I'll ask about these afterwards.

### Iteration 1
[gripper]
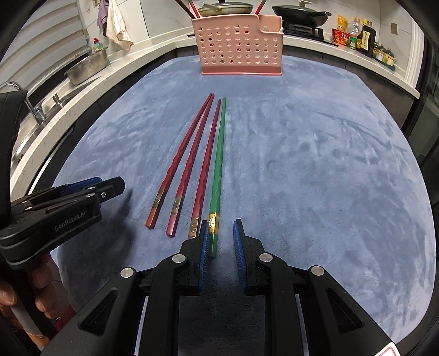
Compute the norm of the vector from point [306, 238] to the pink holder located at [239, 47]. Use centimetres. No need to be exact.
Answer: About 36 centimeters
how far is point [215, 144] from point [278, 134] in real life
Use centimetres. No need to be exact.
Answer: About 8 centimeters
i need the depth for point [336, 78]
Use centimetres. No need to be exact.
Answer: About 30 centimeters

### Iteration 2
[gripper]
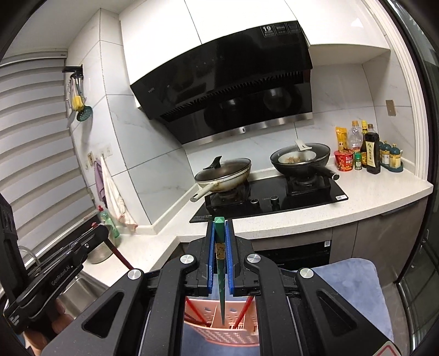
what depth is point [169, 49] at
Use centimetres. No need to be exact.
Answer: About 61 centimeters
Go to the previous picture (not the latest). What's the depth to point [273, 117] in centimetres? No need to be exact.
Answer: About 22 centimeters
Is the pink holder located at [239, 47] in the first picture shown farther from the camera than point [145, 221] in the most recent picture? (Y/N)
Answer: N
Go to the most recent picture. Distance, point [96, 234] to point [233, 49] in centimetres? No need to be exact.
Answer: About 78 centimeters
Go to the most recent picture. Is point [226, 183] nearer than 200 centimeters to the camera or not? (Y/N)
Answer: Y
